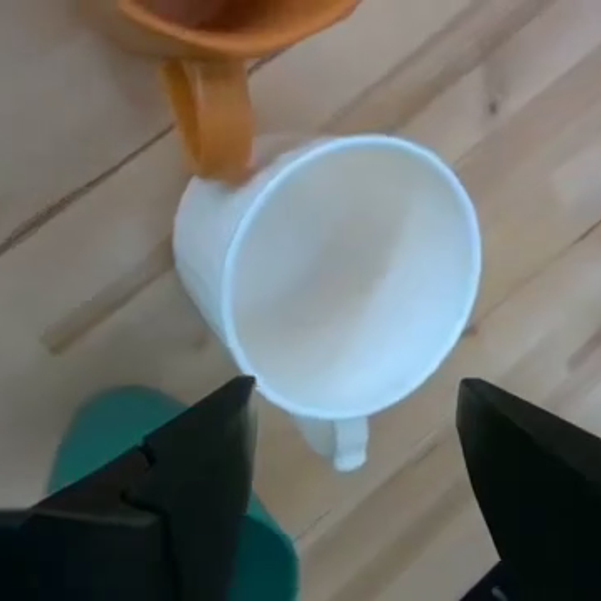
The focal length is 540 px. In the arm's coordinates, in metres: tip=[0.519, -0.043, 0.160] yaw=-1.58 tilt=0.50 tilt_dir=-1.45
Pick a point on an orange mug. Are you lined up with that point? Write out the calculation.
Orange mug: at (181, 42)
Spot straight below the gripper: (183, 273)
Gap right in the image ≈ -0.021 m
Gap up in the image ≈ 0.071 m
Image right, in the arm's axes = (cos(yaw), sin(yaw)) = (cos(-1.58), sin(-1.58)) = (-0.009, -1.000)
Image up, in the arm's axes = (-sin(yaw), cos(yaw)) = (1.000, -0.009)
Move = gap right × image right + gap up × image up = -0.021 × (-0.009, -1.000) + 0.071 × (1.000, -0.009) = (0.071, 0.020) m
New position = tip + move = (0.519, -0.043) + (0.071, 0.020) = (0.590, -0.023) m
Distance to move = √(0.071² + 0.020²) = 0.074 m
Lined up (within 0.02 m)? 0.074 ≥ 0.02, so no
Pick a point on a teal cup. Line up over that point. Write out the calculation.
Teal cup: at (129, 409)
Spot straight below the gripper: (183, 273)
Gap right in the image ≈ -0.028 m
Gap up in the image ≈ -0.050 m
Image right, in the arm's axes = (cos(yaw), sin(yaw)) = (cos(-1.58), sin(-1.58)) = (-0.009, -1.000)
Image up, in the arm's axes = (-sin(yaw), cos(yaw)) = (1.000, -0.009)
Move = gap right × image right + gap up × image up = -0.028 × (-0.009, -1.000) + (-0.050) × (1.000, -0.009) = (-0.050, 0.028) m
New position = tip + move = (0.519, -0.043) + (-0.050, 0.028) = (0.469, -0.015) m
Distance to move = √((-0.050)² + 0.028²) = 0.057 m
Lined up to begin with (within 0.02 m)? 0.057 ≥ 0.02, so no
